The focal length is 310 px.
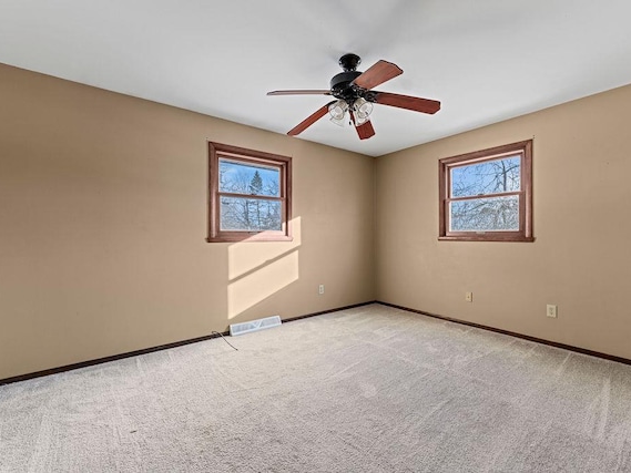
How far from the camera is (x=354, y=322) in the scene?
13.3 feet

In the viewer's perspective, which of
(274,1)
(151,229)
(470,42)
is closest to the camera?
(274,1)

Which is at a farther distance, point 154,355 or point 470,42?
point 154,355

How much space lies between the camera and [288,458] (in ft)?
5.40

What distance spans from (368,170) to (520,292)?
279 cm

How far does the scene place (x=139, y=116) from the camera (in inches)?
121

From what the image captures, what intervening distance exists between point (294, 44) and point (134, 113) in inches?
71.1

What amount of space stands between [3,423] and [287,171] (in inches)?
132

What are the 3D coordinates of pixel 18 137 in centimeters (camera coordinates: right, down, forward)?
(-235, -78, 255)

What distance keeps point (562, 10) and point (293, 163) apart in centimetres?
299

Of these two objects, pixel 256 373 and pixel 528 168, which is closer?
pixel 256 373

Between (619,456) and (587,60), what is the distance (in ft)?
8.67

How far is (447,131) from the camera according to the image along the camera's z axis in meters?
3.89

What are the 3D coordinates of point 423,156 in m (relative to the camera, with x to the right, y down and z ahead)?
(1.54, -1.14, 4.42)

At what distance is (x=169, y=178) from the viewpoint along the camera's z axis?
325 cm

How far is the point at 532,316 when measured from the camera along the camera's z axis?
3.31 metres

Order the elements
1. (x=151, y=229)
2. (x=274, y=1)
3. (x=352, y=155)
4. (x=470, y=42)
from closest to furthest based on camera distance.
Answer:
(x=274, y=1), (x=470, y=42), (x=151, y=229), (x=352, y=155)

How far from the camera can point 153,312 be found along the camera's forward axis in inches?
124

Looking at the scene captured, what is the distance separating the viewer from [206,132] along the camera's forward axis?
349cm

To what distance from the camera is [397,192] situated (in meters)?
4.78

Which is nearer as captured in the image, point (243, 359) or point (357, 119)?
point (357, 119)

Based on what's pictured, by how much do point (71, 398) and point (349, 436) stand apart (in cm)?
198

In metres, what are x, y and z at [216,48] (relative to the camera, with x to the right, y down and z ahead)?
(-0.70, -1.35, 2.26)
